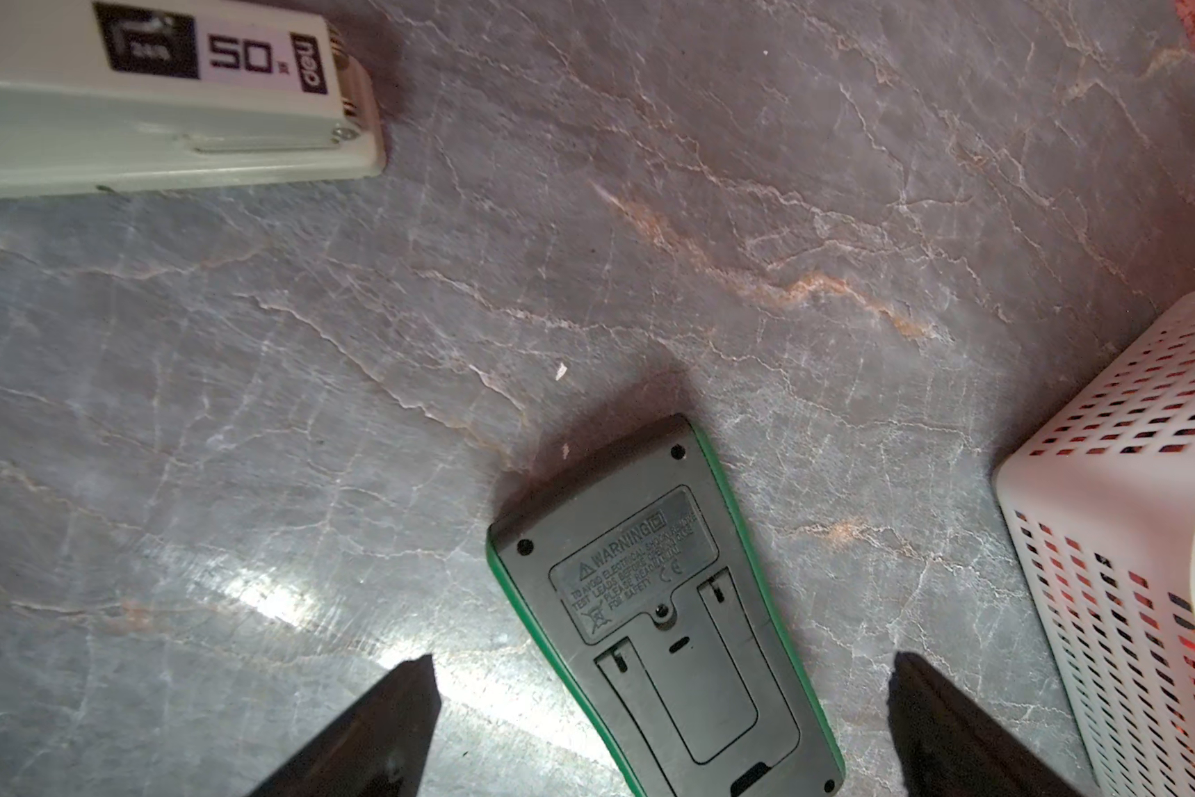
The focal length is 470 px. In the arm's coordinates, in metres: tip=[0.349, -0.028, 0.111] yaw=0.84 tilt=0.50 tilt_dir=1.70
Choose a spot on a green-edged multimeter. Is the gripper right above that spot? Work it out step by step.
Green-edged multimeter: at (624, 560)
Going straight down, the gripper lands at: (591, 551)
Gap right in the image ~ 0.011 m
Gap up in the image ~ -0.005 m
Image right, in the arm's axes = (cos(yaw), sin(yaw)) = (cos(0.84), sin(0.84)) = (0.667, 0.745)
Image up, in the arm's axes = (-sin(yaw), cos(yaw)) = (-0.745, 0.667)
Move = gap right * image right + gap up * image up = 0.011 * (0.667, 0.745) + (-0.005) * (-0.745, 0.667) = (0.011, 0.005) m
Goal = tip + move = (0.349, -0.028) + (0.011, 0.005) = (0.360, -0.023) m
Distance to move = sqrt(0.011**2 + 0.005**2) = 0.012 m
Lined up (within 0.02 m)? 0.012 < 0.02, so yes
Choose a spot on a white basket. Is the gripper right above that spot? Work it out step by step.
White basket: at (1125, 491)
Going straight down, the gripper lands at: (591, 551)
Gap right in the image ~ 0.208 m
Gap up in the image ~ 0.011 m
Image right, in the arm's axes = (cos(yaw), sin(yaw)) = (cos(0.84), sin(0.84)) = (0.667, 0.745)
Image up, in the arm's axes = (-sin(yaw), cos(yaw)) = (-0.745, 0.667)
Move = gap right * image right + gap up * image up = 0.208 * (0.667, 0.745) + 0.011 * (-0.745, 0.667) = (0.131, 0.162) m
Goal = tip + move = (0.349, -0.028) + (0.131, 0.162) = (0.480, 0.134) m
Distance to move = sqrt(0.131**2 + 0.162**2) = 0.208 m
Lined up (within 0.02 m)? 0.208 >= 0.02, so no
